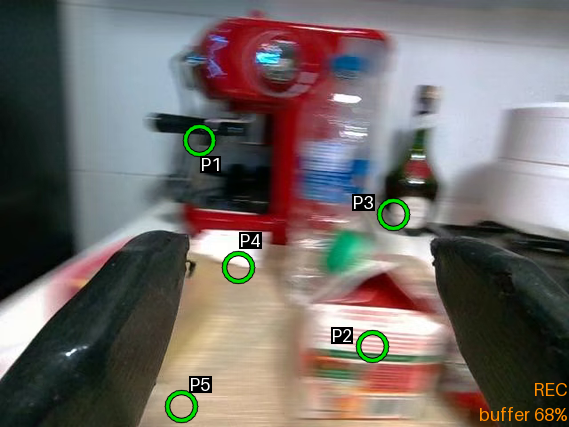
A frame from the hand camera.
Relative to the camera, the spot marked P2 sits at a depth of 19 centimeters.
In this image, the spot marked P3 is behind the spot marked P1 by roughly 12 centimeters.
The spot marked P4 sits 41 centimeters from the camera.
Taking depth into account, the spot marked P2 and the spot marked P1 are 37 centimeters apart.
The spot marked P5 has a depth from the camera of 20 centimeters.
